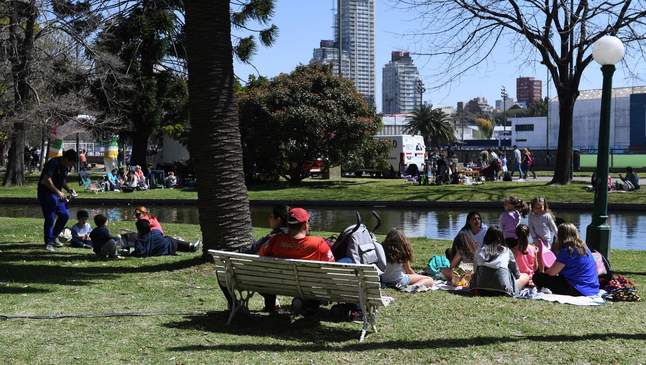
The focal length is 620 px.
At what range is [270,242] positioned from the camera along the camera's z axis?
217 inches

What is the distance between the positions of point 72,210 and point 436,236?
1229cm

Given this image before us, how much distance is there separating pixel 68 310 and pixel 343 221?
10.5 m

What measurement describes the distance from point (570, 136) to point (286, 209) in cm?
1868

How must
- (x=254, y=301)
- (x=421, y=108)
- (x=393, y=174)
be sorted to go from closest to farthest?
1. (x=254, y=301)
2. (x=393, y=174)
3. (x=421, y=108)

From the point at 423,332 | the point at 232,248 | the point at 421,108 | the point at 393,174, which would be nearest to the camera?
the point at 423,332

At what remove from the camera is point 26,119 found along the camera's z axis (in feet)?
80.8

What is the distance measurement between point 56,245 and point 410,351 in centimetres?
760

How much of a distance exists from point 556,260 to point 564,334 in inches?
70.2

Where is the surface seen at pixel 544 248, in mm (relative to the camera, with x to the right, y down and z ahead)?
(2874, 854, 7996)

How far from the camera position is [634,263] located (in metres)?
9.14

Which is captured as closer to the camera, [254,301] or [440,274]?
[254,301]

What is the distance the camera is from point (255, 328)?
17.8 feet

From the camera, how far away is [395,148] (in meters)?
31.3

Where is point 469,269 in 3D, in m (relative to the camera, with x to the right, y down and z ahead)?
(1.81, 1.07, 7.57)

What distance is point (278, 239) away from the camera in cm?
547

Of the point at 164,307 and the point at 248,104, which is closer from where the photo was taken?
the point at 164,307

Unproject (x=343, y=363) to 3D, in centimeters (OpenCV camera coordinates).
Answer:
(15, 131, 448)

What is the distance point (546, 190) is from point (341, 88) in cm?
938

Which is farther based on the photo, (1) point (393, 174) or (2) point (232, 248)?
(1) point (393, 174)

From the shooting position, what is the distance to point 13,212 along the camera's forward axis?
63.3 ft

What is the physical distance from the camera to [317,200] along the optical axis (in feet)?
67.6

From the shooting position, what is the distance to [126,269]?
27.0ft
